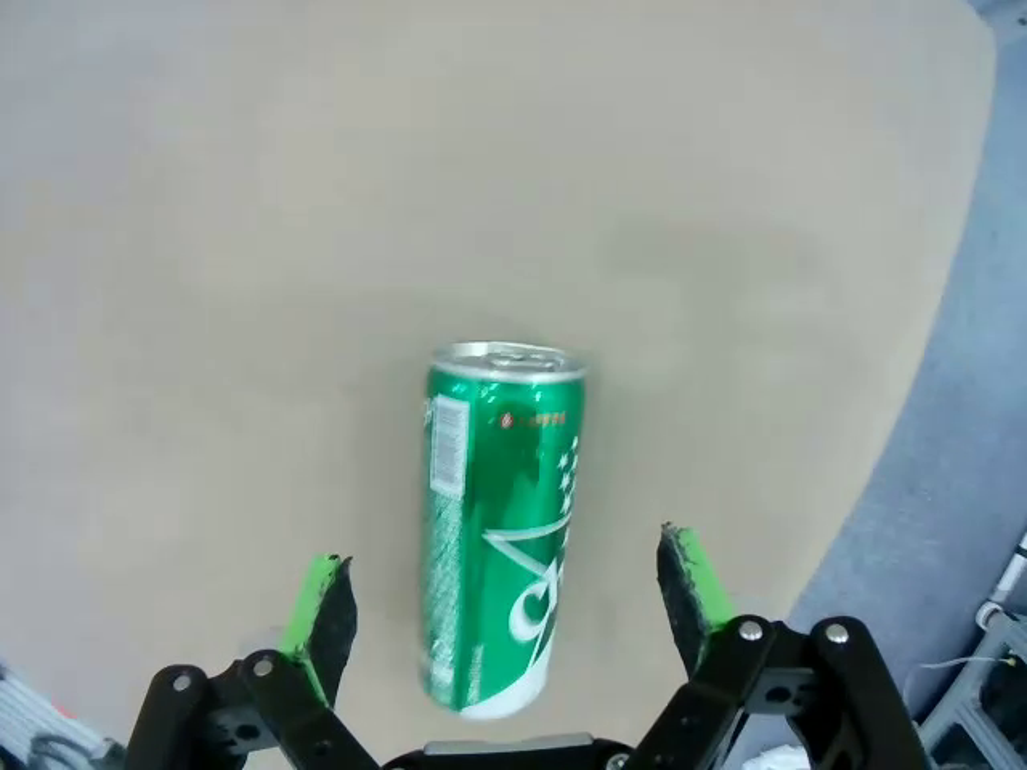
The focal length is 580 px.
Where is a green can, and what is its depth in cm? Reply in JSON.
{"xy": [504, 405], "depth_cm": 16.3}
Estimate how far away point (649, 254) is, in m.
0.208
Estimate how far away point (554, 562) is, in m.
0.186
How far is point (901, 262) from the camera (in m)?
0.204
